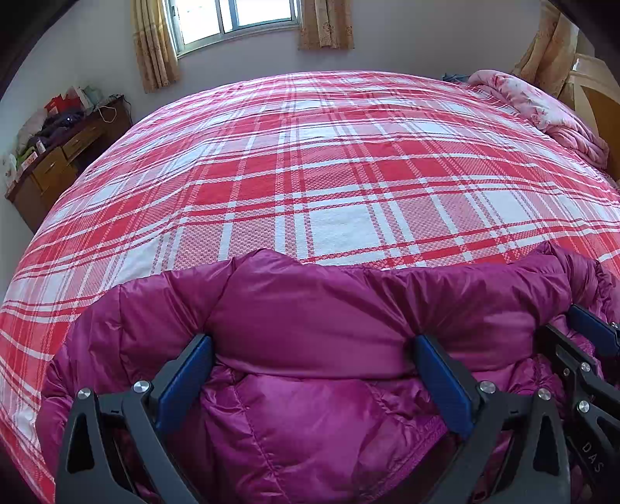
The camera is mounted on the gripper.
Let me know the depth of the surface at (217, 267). Looks like 0.102 meters.
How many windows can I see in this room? There is one window in view.
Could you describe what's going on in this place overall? This looks like a bedroom with a bed covered in a red and white plaid sheet, and a puffy purple jacket lies at the near edge by the dark gripper fingers with blue pads. A folded pink patterned blanket rests at the far right of the bed. Behind it are a curtained window and a wooden desk cluttered with things.
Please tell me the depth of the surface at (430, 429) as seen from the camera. Roughly 0.068 meters.
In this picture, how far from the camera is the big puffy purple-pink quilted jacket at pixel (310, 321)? That's 0.089 meters.
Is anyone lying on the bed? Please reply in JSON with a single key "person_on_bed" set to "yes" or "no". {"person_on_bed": "no"}
